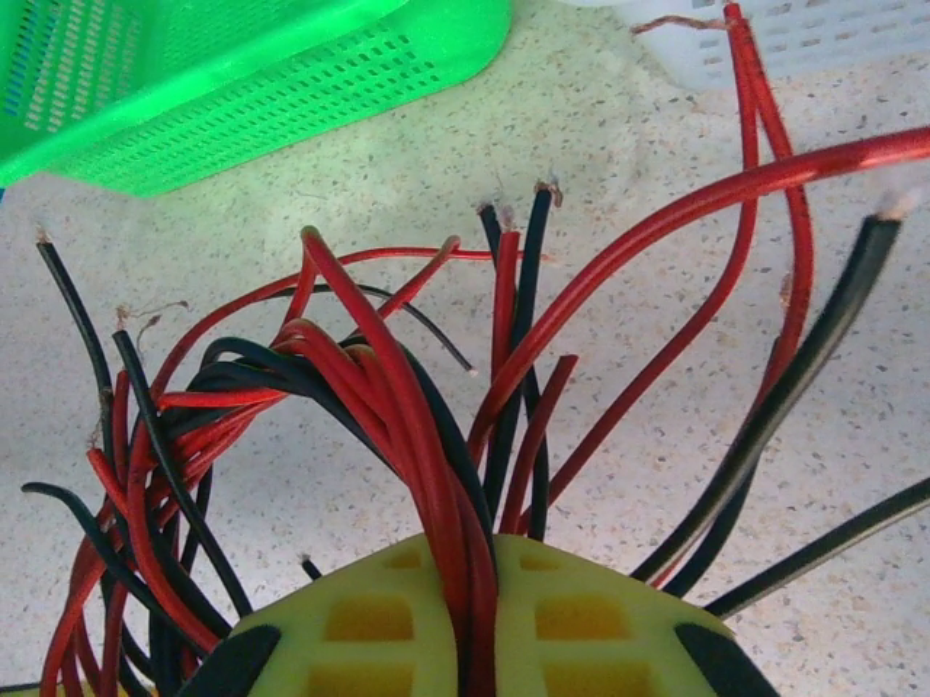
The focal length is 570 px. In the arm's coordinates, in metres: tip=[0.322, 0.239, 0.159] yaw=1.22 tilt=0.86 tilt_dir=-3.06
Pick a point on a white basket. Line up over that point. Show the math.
White basket: pixel (802, 35)
Where the gripper would land: (639, 543)
Error right in the picture ≈ 0.079 m
Error up in the picture ≈ 0.166 m
Picture right, in the arm's axes = (cos(yaw), sin(yaw)) = (cos(1.22), sin(1.22)) = (0.344, 0.939)
Picture up, in the arm's axes = (-sin(yaw), cos(yaw)) = (-0.939, 0.344)
Move = error right · picture right + error up · picture up = 0.079 · (0.344, 0.939) + 0.166 · (-0.939, 0.344) = (-0.129, 0.131) m
Goal = tip + move = (0.322, 0.239) + (-0.129, 0.131) = (0.193, 0.370) m
Distance to move = √((-0.129)² + 0.131²) = 0.184 m
Lined up before the move (within 0.02 m)? 0.184 ≥ 0.02, so no
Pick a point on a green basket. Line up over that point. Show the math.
Green basket: pixel (140, 98)
Where the gripper would land: (639, 543)
Error right in the picture ≈ -0.187 m
Error up in the picture ≈ 0.198 m
Picture right, in the arm's axes = (cos(yaw), sin(yaw)) = (cos(1.22), sin(1.22)) = (0.344, 0.939)
Picture up, in the arm's axes = (-sin(yaw), cos(yaw)) = (-0.939, 0.344)
Move = error right · picture right + error up · picture up = -0.187 · (0.344, 0.939) + 0.198 · (-0.939, 0.344) = (-0.250, -0.107) m
Goal = tip + move = (0.322, 0.239) + (-0.250, -0.107) = (0.072, 0.132) m
Distance to move = √((-0.250)² + (-0.107)²) = 0.272 m
Lined up before the move (within 0.02 m)? 0.272 ≥ 0.02, so no
